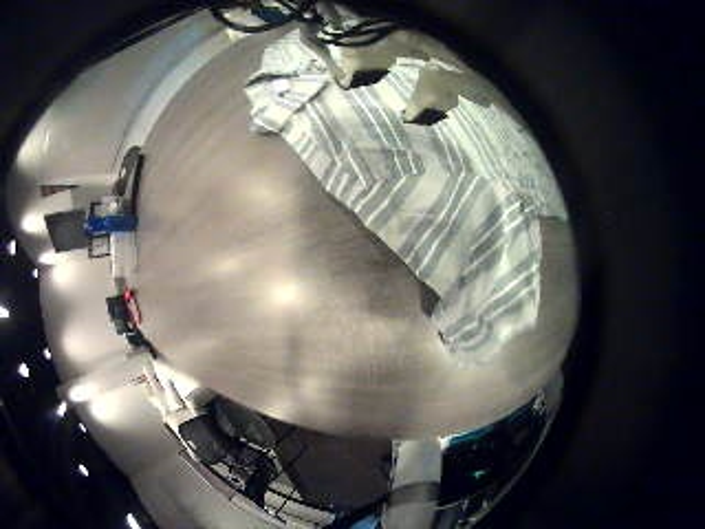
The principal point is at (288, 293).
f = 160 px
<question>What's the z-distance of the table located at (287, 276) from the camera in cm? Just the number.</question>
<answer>19.2</answer>
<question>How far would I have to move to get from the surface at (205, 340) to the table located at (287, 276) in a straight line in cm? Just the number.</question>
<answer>24.5</answer>
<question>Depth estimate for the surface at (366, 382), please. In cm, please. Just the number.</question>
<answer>16.3</answer>
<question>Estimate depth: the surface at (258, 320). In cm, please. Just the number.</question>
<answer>22.9</answer>
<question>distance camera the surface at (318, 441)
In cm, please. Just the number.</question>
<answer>128.3</answer>
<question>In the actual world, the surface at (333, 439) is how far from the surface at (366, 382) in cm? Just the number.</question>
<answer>167.5</answer>
